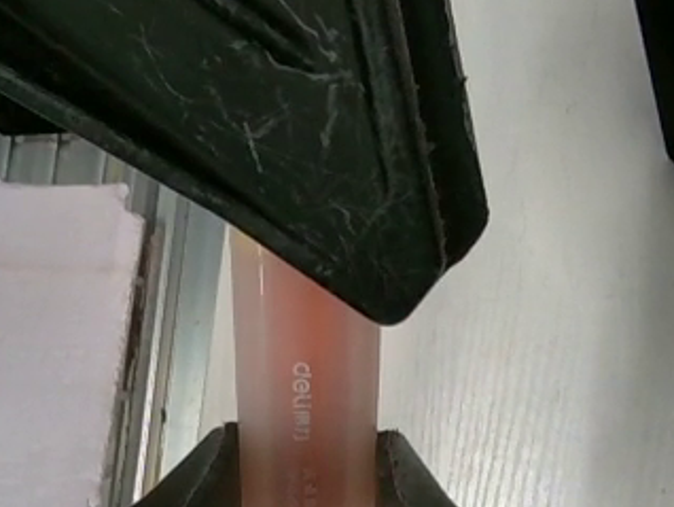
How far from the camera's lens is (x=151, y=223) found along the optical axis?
1.192 feet

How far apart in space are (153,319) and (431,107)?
264 millimetres

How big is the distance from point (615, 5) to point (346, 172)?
0.718 feet

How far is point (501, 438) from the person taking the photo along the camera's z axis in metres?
0.276

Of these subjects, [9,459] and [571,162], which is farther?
[9,459]

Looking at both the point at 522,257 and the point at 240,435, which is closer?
the point at 240,435

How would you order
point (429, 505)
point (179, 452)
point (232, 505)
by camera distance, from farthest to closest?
point (179, 452), point (232, 505), point (429, 505)

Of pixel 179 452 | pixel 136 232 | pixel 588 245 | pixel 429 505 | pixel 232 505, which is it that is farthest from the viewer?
pixel 136 232

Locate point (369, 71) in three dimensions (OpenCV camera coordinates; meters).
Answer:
(0.004, -0.022, 0.104)

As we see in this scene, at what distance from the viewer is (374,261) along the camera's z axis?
0.111 m

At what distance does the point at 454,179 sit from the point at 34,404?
30.0cm

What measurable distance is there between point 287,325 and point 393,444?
26 millimetres

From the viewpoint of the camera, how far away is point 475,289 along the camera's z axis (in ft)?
0.955

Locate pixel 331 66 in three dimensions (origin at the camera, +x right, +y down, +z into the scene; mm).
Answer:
(-1, -23, 105)

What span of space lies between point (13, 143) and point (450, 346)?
240mm

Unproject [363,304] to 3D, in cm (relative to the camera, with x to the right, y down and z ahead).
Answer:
(0.4, 0.7, 11.3)

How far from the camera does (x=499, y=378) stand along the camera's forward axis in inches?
11.05

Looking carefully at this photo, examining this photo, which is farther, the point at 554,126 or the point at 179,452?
the point at 179,452

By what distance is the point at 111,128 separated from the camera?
4.22 inches

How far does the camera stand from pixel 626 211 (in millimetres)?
275

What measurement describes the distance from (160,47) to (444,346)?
20.1 centimetres

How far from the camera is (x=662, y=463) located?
0.830 ft

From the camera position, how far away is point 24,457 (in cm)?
35.9
